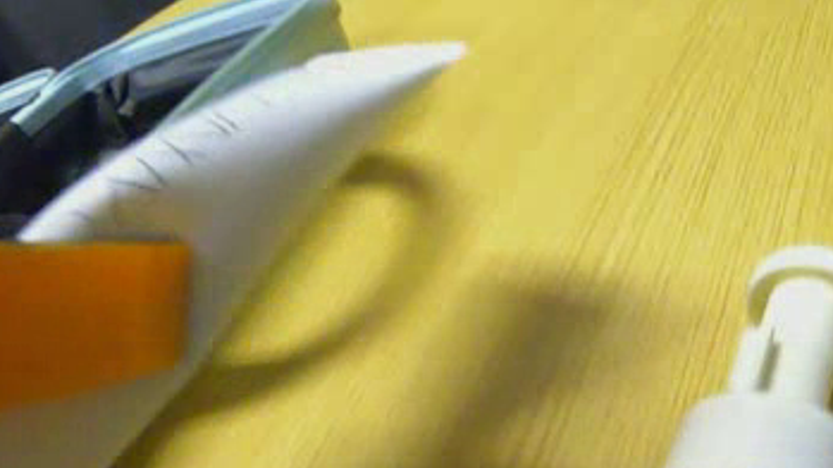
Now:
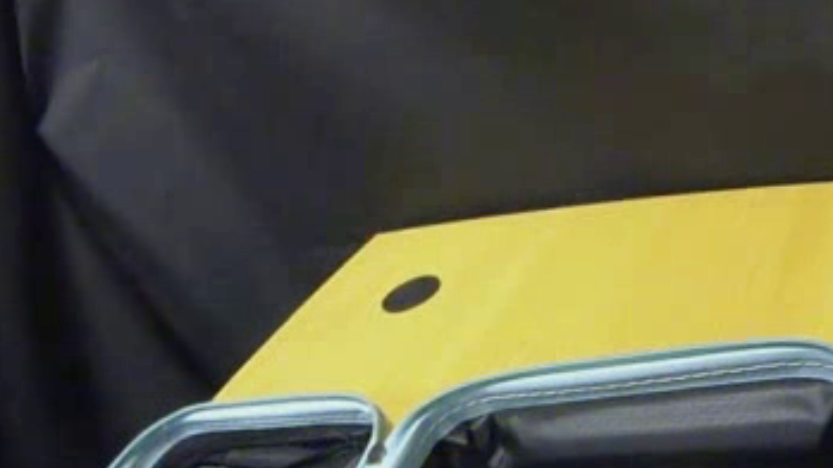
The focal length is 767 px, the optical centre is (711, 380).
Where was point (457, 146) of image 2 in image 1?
out of view
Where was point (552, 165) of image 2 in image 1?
out of view
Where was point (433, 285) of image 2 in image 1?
hidden
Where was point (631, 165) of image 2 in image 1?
out of view
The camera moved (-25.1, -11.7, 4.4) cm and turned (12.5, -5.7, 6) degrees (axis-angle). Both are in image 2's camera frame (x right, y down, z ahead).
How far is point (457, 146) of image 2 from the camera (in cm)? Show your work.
Same point in image 1: out of view, so can't triangulate
Depth ≈ 69.5 cm
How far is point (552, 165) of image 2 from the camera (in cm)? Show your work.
Same point in image 1: out of view, so can't triangulate
Depth ≈ 69.7 cm
